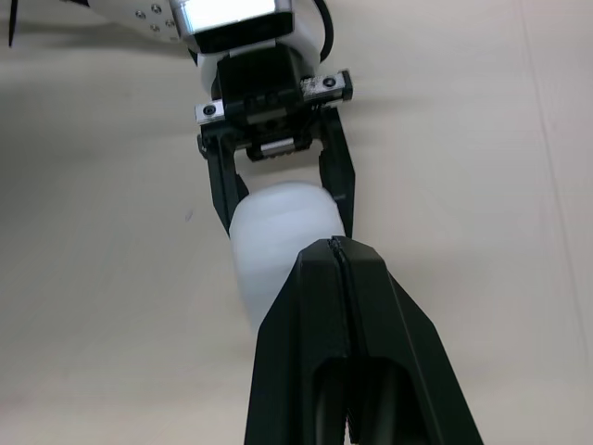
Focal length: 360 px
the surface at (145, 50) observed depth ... 26.4 cm
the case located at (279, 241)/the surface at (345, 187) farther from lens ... the surface at (345, 187)
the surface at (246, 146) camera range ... 20.1 cm
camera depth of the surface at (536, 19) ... 27.3 cm
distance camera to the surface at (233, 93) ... 16.4 cm
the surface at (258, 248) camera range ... 12.2 cm
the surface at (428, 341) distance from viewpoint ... 6.4 cm
